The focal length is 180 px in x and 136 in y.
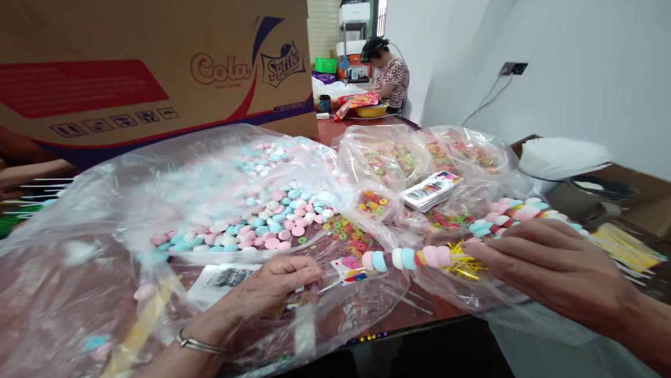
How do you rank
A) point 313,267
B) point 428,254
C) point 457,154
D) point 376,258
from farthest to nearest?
point 457,154 > point 313,267 > point 376,258 > point 428,254

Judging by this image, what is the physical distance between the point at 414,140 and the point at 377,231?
0.375 meters

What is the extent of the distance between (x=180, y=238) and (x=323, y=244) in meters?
0.270

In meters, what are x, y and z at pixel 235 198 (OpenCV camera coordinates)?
(-0.206, 0.025, 0.394)

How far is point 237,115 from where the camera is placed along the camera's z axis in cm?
54.5

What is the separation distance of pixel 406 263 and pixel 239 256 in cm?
29.0

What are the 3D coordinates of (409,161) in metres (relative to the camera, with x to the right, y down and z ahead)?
(0.199, -0.098, 0.476)

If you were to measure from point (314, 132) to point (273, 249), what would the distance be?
26.69 inches

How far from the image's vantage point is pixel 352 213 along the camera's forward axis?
1.198 feet

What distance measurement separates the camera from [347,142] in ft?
1.513

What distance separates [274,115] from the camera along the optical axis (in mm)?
642

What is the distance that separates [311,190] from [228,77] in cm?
45.6

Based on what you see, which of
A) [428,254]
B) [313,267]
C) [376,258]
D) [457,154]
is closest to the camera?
[428,254]

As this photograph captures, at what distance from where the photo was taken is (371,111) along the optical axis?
1007 mm

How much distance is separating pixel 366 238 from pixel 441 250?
18.6cm

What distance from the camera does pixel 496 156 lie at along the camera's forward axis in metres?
0.450

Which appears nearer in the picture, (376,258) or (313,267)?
(376,258)

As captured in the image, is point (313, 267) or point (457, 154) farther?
point (457, 154)

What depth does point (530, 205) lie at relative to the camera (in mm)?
333

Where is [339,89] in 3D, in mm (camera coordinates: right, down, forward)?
(38, -1111, 1484)

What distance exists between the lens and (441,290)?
0.273 metres

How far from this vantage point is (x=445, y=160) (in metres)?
0.502
